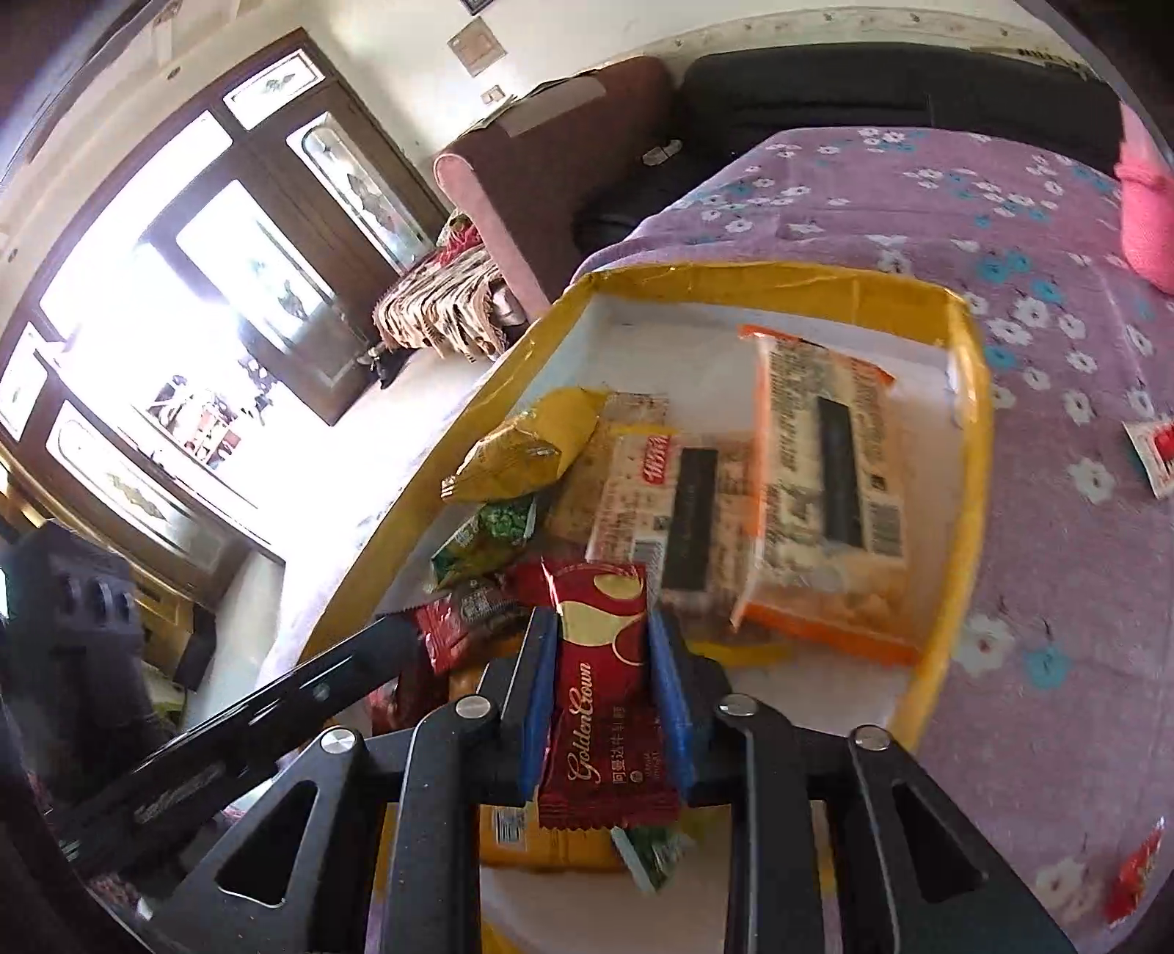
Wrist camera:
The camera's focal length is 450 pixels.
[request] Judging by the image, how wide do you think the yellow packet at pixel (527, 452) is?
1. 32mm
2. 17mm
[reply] 1
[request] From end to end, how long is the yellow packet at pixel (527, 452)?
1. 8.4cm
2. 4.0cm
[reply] 1
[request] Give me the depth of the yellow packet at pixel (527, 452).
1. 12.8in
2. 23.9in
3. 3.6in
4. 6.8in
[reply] 4
